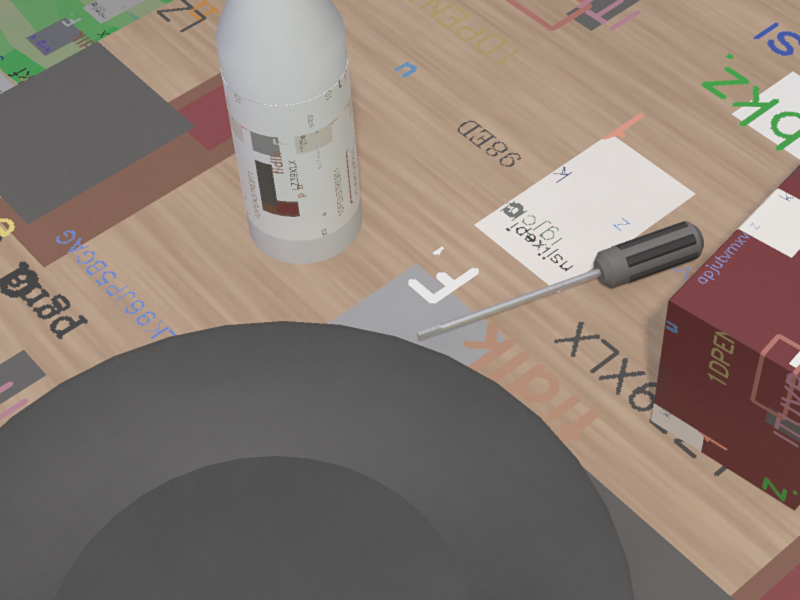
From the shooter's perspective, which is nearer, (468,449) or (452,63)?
(468,449)

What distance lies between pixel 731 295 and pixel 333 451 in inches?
6.37

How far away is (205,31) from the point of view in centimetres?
76.0

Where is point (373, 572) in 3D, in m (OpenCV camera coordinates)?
(-0.010, 0.099, 0.555)

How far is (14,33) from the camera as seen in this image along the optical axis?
2.031 meters

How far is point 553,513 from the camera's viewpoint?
55.6 cm

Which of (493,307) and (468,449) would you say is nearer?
(468,449)

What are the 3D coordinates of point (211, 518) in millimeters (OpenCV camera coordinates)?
(-70, 82, 573)

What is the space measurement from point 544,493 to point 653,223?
0.514 feet

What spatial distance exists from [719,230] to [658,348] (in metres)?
0.071

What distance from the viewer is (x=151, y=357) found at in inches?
23.92

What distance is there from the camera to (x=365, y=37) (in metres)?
0.752

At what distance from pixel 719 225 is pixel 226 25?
0.231 metres

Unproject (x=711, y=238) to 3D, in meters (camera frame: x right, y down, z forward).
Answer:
(0.134, -0.026, 0.657)

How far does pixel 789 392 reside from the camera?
526 millimetres

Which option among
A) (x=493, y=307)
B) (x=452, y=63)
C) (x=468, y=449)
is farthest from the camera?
(x=452, y=63)

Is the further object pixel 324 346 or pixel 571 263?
pixel 571 263

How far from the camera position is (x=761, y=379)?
53.2 centimetres

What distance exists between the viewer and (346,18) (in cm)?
76.1

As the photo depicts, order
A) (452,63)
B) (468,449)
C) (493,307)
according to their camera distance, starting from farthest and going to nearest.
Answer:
(452,63), (493,307), (468,449)

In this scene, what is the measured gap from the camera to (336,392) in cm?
59.9

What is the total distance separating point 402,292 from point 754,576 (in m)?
0.188

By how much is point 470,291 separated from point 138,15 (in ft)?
4.914
